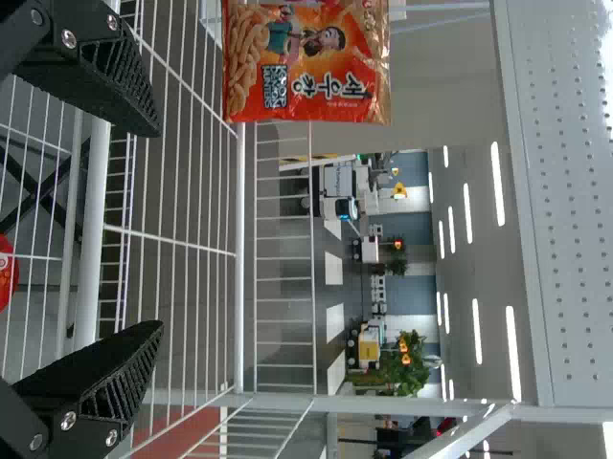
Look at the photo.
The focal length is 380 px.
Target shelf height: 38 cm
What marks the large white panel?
It has rows of small dark holes.

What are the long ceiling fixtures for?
They are used to light the room.

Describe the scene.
A black gripper is beside a white wire rack, with a shiny packet near the top of the view. Behind it is a large indoor space with robots or machines, plants and long ceiling lights. The whole view appears turned on its side.

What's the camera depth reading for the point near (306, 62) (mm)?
459

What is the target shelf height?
38 cm

